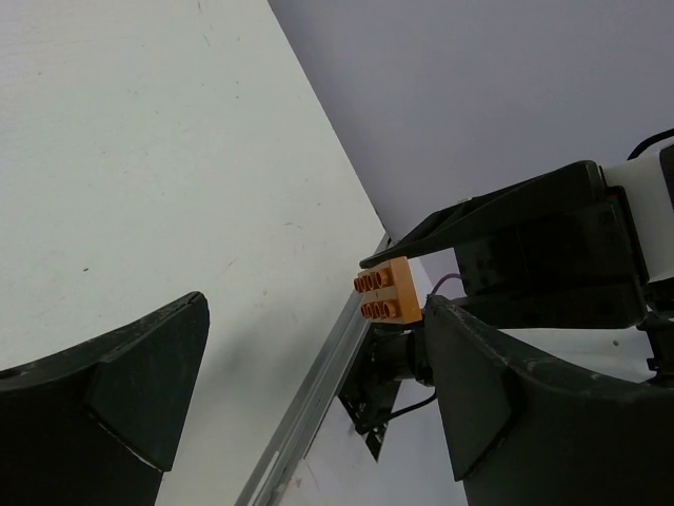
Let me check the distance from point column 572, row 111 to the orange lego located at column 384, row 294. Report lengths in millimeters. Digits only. 559
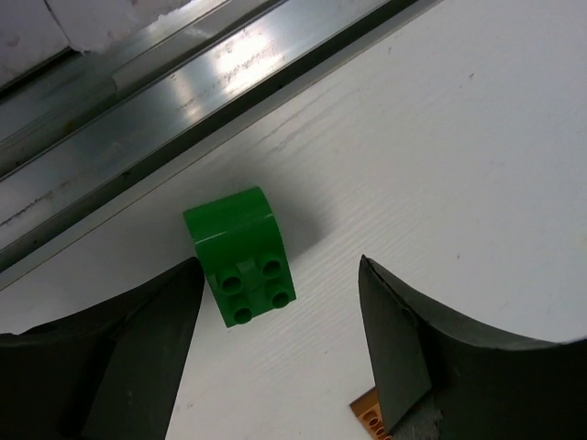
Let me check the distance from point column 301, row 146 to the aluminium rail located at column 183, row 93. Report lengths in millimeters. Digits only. 48
